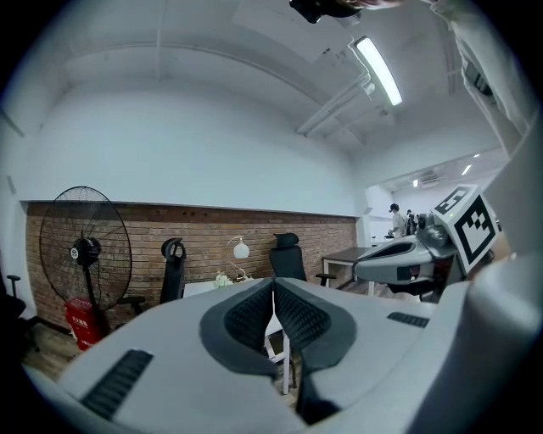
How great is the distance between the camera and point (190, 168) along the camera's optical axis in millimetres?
993

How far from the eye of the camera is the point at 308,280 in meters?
1.683

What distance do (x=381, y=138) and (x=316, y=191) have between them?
2.275 metres

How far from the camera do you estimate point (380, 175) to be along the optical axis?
87.69 inches

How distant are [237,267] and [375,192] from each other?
177.70 inches

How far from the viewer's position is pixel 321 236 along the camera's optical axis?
1.958 metres

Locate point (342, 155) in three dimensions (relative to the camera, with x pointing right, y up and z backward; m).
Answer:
(1.601, 1.402, -2.568)

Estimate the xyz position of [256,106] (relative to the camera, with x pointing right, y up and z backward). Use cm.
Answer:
(-22.9, 157.5, -148.7)

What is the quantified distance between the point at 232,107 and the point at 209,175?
1.039 meters

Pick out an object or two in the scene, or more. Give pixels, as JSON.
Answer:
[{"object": "ceiling light", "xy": [377, 68]}]

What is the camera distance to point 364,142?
7.895 ft

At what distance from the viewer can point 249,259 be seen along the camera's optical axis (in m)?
1.305

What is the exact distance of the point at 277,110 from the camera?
1687 mm

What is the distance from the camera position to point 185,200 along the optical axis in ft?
3.111

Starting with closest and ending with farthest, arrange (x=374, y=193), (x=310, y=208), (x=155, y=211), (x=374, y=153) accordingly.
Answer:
(x=155, y=211)
(x=310, y=208)
(x=374, y=153)
(x=374, y=193)

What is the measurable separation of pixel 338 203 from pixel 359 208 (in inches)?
35.42

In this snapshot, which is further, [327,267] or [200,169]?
[327,267]

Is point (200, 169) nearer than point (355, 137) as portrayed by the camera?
Yes
